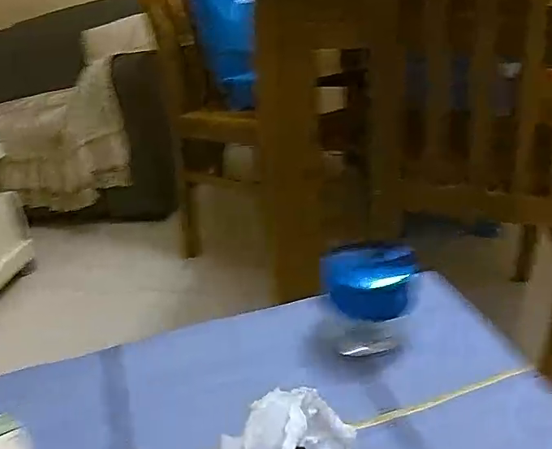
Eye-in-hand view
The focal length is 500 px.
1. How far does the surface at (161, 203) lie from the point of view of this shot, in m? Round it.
1.6 m
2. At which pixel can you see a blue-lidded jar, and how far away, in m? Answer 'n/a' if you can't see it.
(369, 304), 0.3 m
